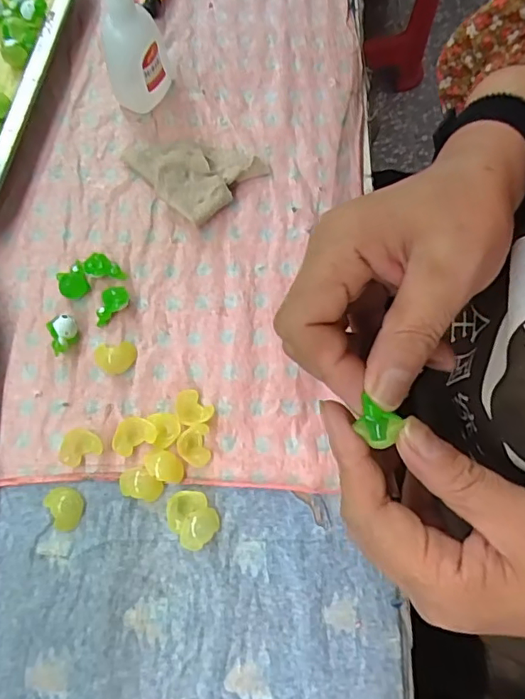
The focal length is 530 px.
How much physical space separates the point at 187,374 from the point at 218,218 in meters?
0.104

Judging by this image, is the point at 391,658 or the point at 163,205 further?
the point at 163,205

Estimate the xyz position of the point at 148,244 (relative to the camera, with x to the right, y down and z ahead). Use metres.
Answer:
(-0.073, -0.067, 0.334)

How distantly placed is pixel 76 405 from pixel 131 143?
177 mm

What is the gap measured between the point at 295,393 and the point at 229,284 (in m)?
0.079

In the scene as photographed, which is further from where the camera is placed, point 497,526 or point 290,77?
point 290,77

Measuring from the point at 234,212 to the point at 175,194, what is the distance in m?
0.039

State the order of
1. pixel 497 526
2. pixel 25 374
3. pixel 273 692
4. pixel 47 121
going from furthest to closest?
pixel 47 121 > pixel 25 374 > pixel 273 692 > pixel 497 526

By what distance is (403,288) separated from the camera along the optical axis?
0.223m

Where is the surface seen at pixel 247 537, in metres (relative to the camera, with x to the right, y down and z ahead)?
(-0.008, 0.101, 0.290)

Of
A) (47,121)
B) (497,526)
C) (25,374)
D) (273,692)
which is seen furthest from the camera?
(47,121)

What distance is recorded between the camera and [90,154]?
13.71 inches

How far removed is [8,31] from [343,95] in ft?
0.776

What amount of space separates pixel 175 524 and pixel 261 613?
0.207 feet

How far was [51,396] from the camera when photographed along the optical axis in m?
0.306

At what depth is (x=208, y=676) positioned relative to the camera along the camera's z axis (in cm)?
27.1

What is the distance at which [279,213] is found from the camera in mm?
340

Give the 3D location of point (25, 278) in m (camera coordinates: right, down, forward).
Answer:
(-0.148, -0.045, 0.326)

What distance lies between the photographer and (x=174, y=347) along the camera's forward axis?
318 millimetres

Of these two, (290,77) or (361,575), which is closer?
(361,575)

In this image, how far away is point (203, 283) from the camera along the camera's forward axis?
32.8cm

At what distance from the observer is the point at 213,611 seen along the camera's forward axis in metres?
0.278

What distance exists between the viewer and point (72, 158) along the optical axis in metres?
0.347
